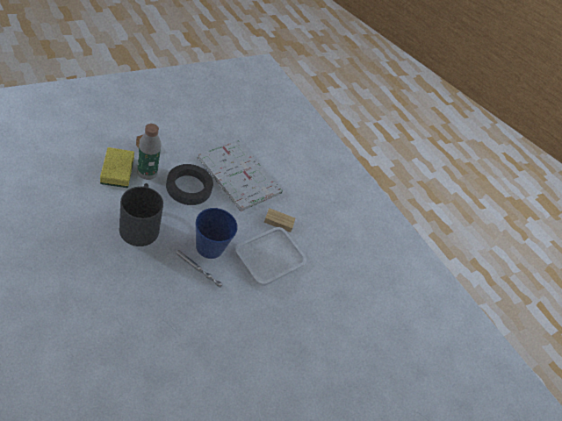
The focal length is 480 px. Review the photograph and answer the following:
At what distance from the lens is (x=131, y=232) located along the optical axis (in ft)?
3.262

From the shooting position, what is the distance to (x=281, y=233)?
3.818ft

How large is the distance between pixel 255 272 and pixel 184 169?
31.7cm

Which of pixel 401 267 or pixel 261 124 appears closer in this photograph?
pixel 401 267

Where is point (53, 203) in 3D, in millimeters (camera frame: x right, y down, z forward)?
(-505, -17, 1036)

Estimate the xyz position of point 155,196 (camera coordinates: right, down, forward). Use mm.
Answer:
(-270, -31, 1017)

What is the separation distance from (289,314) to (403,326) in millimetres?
271

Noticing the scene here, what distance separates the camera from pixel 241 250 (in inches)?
43.31

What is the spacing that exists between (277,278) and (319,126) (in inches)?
22.81

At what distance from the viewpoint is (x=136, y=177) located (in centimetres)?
114.6

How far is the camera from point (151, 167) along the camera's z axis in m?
1.120

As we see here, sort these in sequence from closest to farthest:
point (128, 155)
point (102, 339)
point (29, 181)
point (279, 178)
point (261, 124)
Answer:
1. point (102, 339)
2. point (29, 181)
3. point (128, 155)
4. point (279, 178)
5. point (261, 124)

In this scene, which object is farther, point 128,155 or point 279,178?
point 279,178

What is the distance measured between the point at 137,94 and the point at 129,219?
512mm

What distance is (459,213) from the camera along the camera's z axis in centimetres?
237.1

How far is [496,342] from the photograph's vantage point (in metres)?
1.152

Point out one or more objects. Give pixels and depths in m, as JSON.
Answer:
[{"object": "cup", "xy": [214, 230], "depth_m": 1.088}, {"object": "block", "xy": [279, 219], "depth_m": 1.170}, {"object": "mug", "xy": [140, 208], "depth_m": 1.061}]

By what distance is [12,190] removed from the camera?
102.5 centimetres
